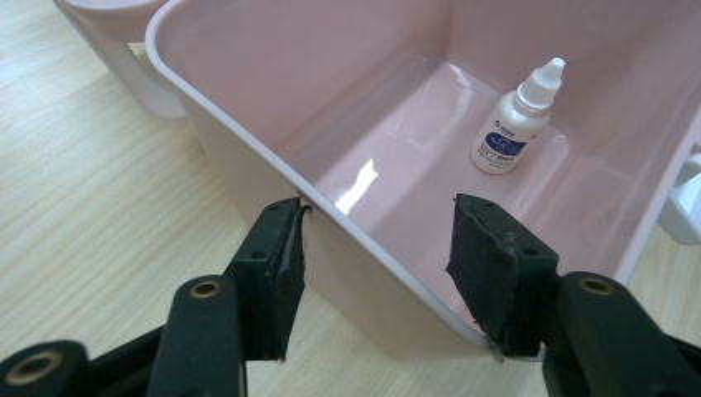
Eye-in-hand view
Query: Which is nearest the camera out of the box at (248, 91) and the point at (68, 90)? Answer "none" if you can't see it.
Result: The box at (248, 91).
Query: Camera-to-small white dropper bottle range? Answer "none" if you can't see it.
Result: 21.1 cm.
